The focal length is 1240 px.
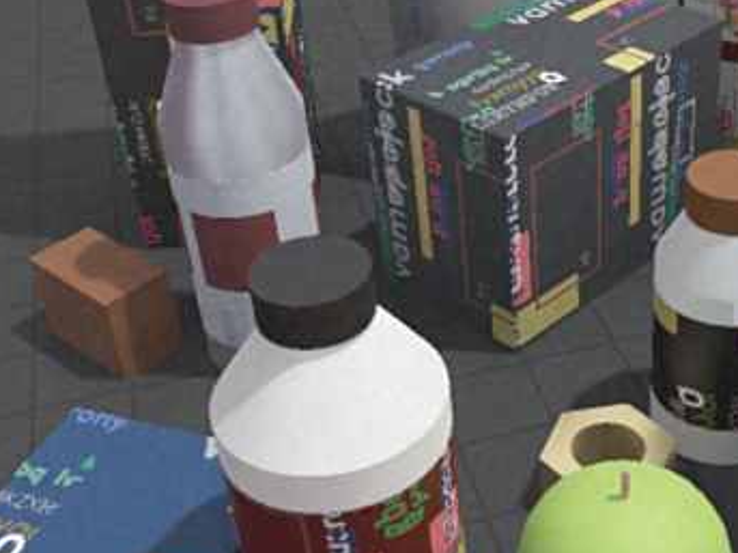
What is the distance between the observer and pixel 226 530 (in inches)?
14.74

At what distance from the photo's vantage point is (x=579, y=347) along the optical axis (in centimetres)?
46.6

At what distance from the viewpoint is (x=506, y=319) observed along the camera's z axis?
46.1 centimetres

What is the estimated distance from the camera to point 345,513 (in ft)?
1.007

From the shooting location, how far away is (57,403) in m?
0.474

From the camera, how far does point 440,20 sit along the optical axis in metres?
0.517

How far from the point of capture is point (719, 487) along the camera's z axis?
399mm

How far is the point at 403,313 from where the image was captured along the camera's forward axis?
1.628ft

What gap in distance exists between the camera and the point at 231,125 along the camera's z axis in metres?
0.413
